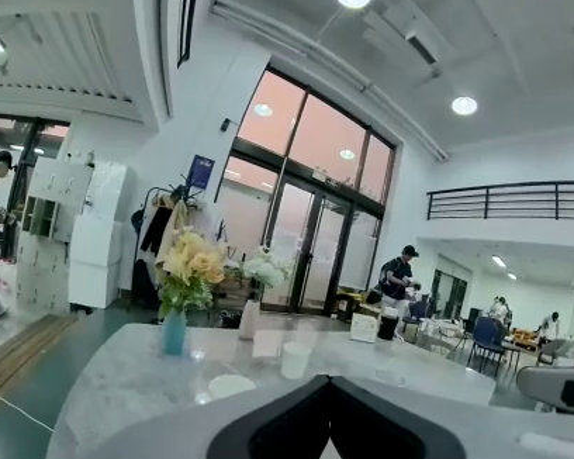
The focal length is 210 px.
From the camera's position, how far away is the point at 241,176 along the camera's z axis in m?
3.642

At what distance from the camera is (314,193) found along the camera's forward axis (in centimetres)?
413.2

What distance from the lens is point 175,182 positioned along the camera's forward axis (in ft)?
9.708

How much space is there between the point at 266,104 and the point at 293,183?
1.563 meters

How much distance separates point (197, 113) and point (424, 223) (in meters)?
5.520

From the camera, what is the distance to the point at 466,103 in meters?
3.217

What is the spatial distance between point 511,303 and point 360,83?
700.0 cm

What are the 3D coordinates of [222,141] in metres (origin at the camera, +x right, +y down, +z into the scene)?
(-0.988, -1.345, 3.260)

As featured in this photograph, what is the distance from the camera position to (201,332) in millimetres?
620

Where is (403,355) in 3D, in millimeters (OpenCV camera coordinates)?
(452, 495, 662)

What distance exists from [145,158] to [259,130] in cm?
189.0

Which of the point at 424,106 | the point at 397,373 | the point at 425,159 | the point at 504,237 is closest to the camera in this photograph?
the point at 397,373

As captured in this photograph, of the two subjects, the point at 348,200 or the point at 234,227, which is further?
the point at 348,200

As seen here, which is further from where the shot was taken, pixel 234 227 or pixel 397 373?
pixel 234 227

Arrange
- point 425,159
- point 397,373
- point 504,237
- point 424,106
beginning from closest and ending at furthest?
1. point 397,373
2. point 504,237
3. point 424,106
4. point 425,159

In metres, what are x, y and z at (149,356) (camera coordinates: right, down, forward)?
(-0.332, 0.274, 0.411)

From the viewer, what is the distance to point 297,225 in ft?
13.001

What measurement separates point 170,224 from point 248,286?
5.607ft

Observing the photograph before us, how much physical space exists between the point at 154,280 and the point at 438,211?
6158 millimetres

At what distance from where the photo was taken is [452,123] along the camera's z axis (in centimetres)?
424.5

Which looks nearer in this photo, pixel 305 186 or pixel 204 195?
pixel 204 195

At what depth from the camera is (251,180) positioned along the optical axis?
12.161ft

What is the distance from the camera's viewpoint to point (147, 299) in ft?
8.378
